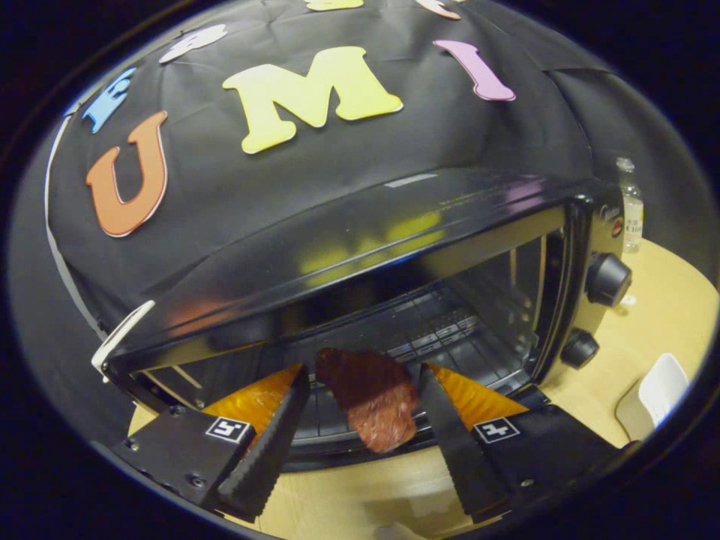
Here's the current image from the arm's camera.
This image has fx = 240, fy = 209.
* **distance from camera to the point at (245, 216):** 42.9 centimetres
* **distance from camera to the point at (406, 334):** 23.1 centimetres
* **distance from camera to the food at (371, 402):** 14.3 centimetres
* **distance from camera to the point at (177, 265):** 42.3 centimetres
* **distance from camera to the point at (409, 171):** 45.3 centimetres
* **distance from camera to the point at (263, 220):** 43.8 centimetres
